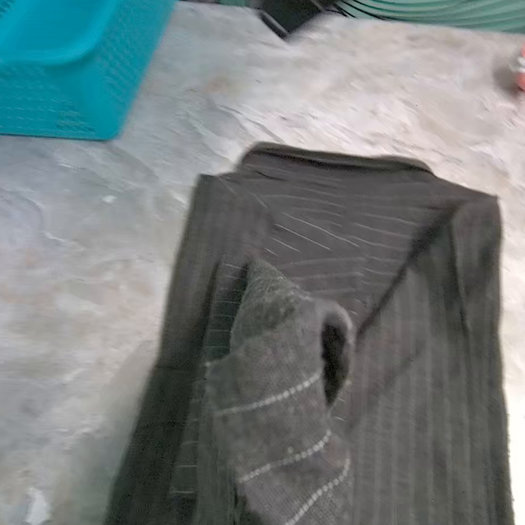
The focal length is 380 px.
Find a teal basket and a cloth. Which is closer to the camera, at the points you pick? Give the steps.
Teal basket: pixel (46, 64), depth ~ 28.6 cm
Cloth: pixel (366, 247), depth ~ 33.6 cm
Depths: 28.6 < 33.6
Closer: teal basket
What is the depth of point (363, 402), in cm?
27.4
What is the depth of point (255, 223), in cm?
33.4
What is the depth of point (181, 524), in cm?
23.4
